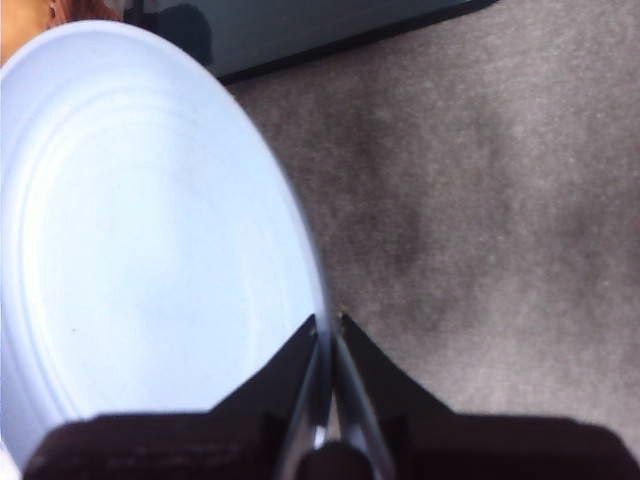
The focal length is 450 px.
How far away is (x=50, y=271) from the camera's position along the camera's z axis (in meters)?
0.207

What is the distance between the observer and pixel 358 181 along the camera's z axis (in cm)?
21.3

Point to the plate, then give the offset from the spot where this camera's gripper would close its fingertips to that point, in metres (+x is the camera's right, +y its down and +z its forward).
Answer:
[151, 230], offset (-0.071, -0.033, 0.057)

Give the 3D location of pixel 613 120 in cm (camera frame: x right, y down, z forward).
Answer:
(9.6, -4.0, 15.2)

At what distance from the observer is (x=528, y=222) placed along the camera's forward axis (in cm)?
16.6

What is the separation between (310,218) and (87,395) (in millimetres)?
130

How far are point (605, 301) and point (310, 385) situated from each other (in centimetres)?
10.9

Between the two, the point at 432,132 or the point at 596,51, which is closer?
the point at 596,51

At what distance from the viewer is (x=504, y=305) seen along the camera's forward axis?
0.170 meters

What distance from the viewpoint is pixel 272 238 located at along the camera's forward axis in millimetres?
152

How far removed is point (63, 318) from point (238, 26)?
180 mm

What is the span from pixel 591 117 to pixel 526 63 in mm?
32

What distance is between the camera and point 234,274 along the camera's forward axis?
164mm

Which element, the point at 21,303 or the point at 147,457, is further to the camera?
the point at 21,303

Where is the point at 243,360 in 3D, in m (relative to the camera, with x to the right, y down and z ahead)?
(-0.031, 0.045, 0.165)

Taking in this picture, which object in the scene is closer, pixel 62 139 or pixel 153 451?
pixel 153 451

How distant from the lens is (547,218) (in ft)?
0.532

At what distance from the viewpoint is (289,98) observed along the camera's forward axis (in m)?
0.243
